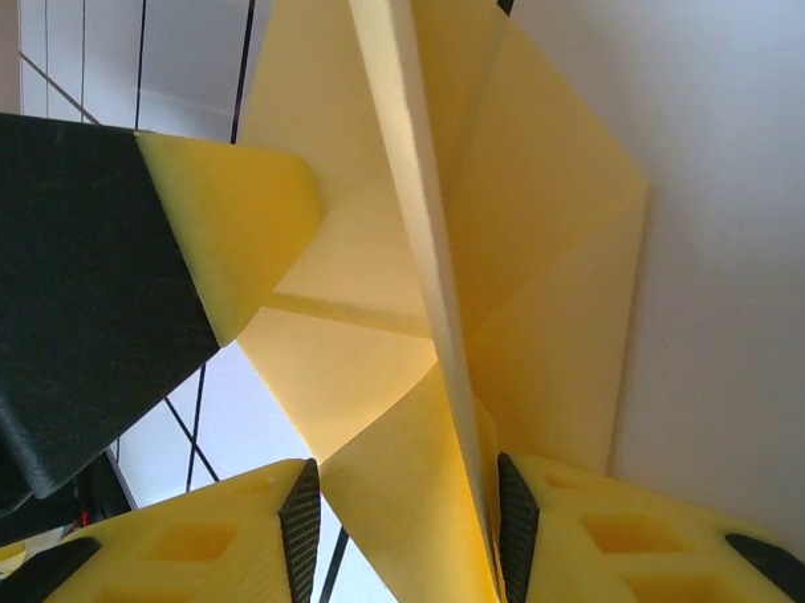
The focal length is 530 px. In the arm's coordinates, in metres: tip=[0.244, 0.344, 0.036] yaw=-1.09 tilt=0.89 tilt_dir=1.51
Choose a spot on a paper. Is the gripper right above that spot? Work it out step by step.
Paper: at (529, 232)
Where the gripper would land: (469, 458)
Error right in the picture ≈ 0.011 m
Error up in the picture ≈ 0.044 m
Picture right, in the arm's axes = (cos(yaw), sin(yaw)) = (cos(-1.09), sin(-1.09)) = (0.462, -0.887)
Picture up, in the arm's axes = (-sin(yaw), cos(yaw)) = (0.887, 0.462)
Move = error right × picture right + error up × picture up = 0.011 × (0.462, -0.887) + 0.044 × (0.887, 0.462) = (0.044, 0.011) m
New position = tip + move = (0.244, 0.344) + (0.044, 0.011) = (0.288, 0.355) m
Distance to move = √(0.044² + 0.011²) = 0.045 m
Lined up (within 0.02 m)? 0.045 ≥ 0.02, so no
